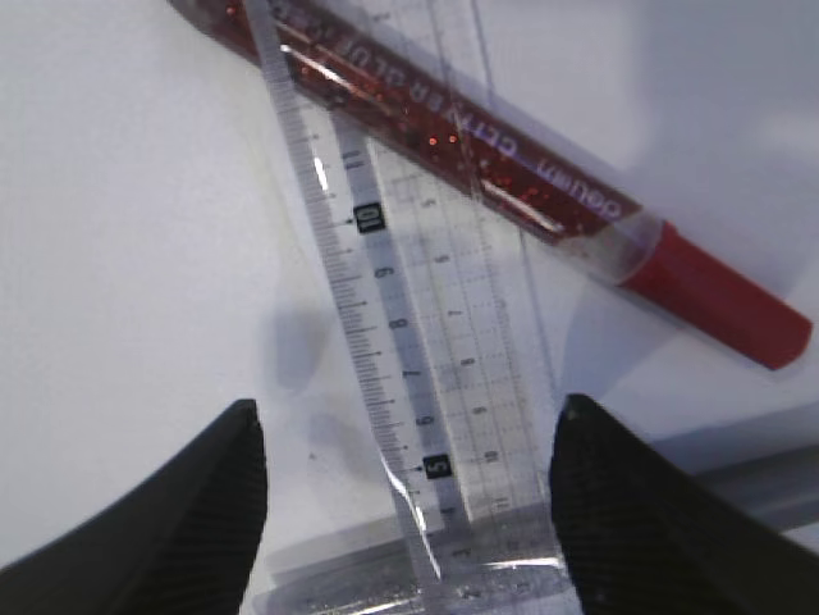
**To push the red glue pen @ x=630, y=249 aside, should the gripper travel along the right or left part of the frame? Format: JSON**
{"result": "right"}

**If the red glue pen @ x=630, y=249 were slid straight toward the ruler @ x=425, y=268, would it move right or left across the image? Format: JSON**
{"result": "left"}

